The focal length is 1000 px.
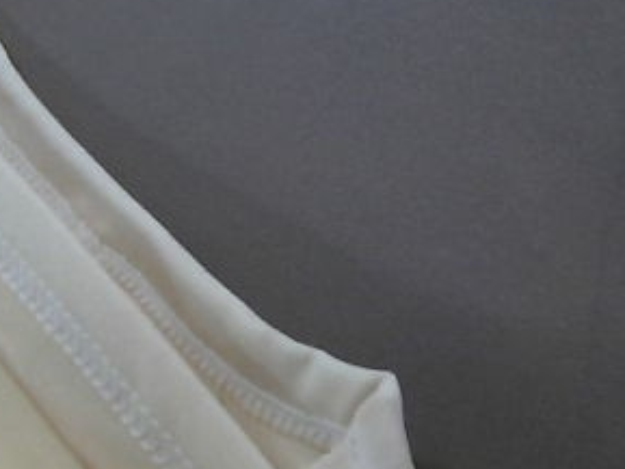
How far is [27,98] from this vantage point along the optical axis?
24.1 centimetres

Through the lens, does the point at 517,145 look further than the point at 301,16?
No

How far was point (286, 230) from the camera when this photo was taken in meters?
0.22

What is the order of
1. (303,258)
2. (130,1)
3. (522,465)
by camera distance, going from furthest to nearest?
(130,1) > (303,258) > (522,465)

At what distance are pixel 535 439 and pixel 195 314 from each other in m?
0.07

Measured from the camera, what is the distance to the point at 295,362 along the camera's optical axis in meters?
0.20

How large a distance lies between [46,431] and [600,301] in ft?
0.36

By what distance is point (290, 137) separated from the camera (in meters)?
0.23

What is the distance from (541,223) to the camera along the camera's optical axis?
0.669 feet

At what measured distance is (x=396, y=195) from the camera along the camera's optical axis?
0.21 m

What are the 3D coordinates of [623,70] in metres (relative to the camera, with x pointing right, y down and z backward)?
(0.065, -0.034, -0.205)

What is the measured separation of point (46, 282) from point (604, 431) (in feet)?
0.37

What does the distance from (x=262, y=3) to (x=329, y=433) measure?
4.06 inches

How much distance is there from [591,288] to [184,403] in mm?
83

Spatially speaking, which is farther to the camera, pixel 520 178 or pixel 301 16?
pixel 301 16

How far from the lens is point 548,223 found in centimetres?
20.3

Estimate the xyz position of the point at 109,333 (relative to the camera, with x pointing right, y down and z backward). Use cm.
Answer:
(-3.9, 1.9, -19.5)

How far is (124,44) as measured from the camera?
24.6cm

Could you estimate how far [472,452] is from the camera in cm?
19.8

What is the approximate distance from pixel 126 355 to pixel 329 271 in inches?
1.86

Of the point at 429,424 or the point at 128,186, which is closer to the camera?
the point at 429,424

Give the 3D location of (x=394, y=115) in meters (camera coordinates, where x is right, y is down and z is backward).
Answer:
(0.018, -0.026, -0.219)

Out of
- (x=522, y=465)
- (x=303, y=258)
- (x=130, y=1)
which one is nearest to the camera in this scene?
(x=522, y=465)
